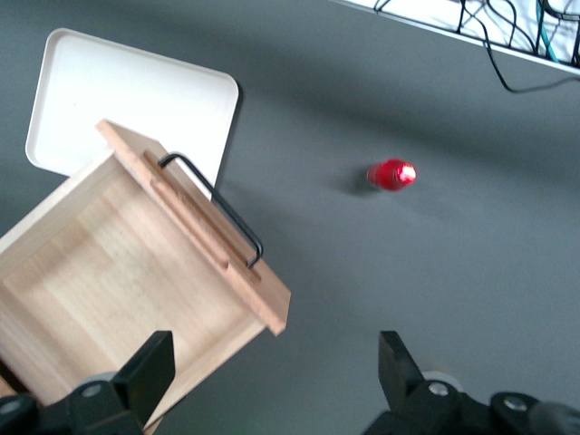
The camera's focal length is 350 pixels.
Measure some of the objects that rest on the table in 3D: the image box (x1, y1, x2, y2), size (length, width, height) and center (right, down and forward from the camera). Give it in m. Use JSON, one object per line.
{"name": "small red bottle", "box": [367, 159, 417, 191], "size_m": [0.045, 0.038, 0.193], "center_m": [0.158, -0.069, 0.573]}

